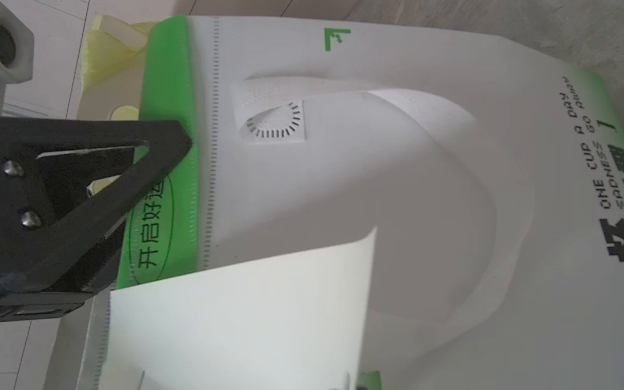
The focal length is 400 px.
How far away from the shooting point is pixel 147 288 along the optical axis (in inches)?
6.30

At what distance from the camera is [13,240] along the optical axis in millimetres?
165

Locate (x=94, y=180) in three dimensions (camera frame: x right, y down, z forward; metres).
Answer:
(-0.106, -0.007, 0.208)

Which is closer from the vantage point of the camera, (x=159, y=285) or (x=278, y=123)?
(x=159, y=285)

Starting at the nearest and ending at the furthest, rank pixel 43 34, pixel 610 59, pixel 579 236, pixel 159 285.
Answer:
pixel 159 285, pixel 579 236, pixel 610 59, pixel 43 34

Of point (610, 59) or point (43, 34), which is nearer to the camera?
point (610, 59)

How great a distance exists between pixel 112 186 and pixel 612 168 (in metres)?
0.250

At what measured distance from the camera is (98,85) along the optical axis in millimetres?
378

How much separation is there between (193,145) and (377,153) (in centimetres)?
8.3

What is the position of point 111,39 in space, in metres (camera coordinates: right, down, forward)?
(-0.183, -0.135, 0.383)

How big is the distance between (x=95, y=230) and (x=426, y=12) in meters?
0.420

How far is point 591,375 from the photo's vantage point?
16.4cm

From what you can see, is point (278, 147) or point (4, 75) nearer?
point (278, 147)

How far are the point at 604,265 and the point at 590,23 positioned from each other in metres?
0.199

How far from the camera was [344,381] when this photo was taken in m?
0.111

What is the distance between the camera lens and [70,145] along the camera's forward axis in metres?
0.180

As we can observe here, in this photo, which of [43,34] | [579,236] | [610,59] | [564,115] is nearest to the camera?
[579,236]

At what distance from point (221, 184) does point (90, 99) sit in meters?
0.263

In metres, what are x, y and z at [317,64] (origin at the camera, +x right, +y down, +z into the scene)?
(0.004, -0.061, 0.201)

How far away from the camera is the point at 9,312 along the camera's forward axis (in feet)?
0.615

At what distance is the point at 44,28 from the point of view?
2.117 feet

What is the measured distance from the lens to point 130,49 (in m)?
0.394
